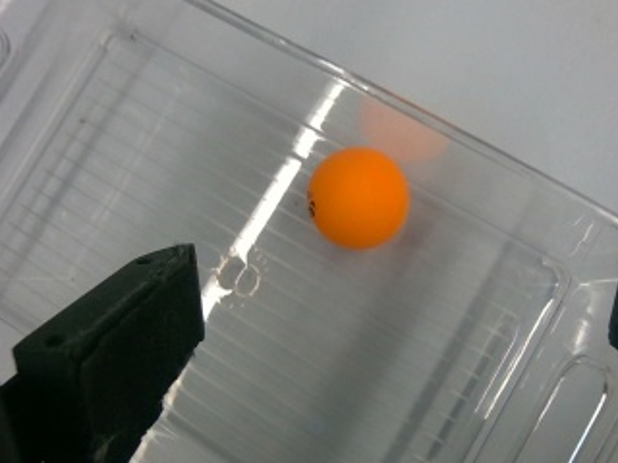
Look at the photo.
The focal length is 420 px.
object width the orange ball @ 360,197: 0.04 m.
depth of the orange ball @ 360,197: 0.15 m.
